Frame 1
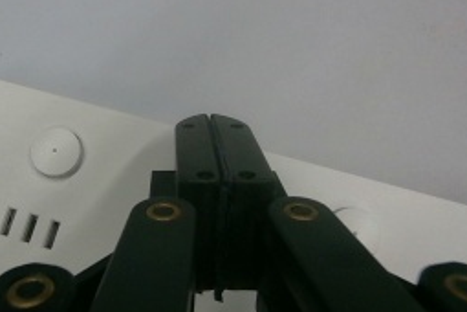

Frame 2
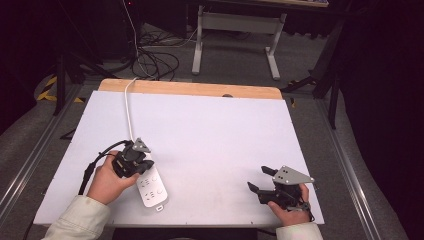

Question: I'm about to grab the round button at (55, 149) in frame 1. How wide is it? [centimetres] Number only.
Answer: 1.4

